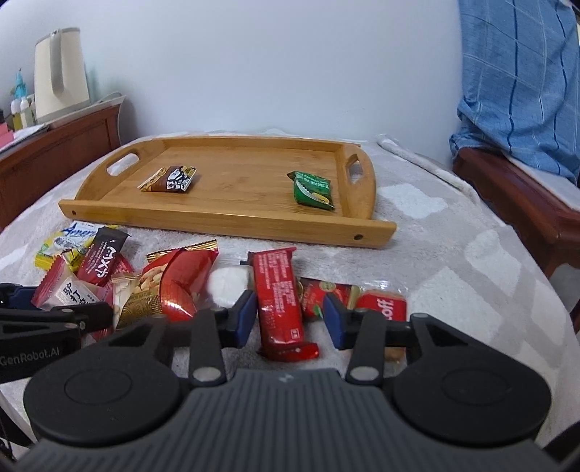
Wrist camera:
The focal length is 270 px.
At what distance from the camera does pixel column 402, row 35 appear?
A: 48.6 centimetres
B: 70.6 centimetres
A
what depth is pixel column 91, row 198 at
A: 6.7 centimetres
B: 27.6 centimetres
C: 10.8 centimetres
D: 17.2 centimetres
B
Compute the depth of pixel column 397, row 208 in camera coordinates.
A: 3.2 centimetres
B: 6.8 centimetres
C: 30.0 centimetres
D: 14.3 centimetres
C
Find which of pixel column 276, row 100 and pixel column 310, row 179 lies farther from the camera.
A: pixel column 310, row 179
B: pixel column 276, row 100
B
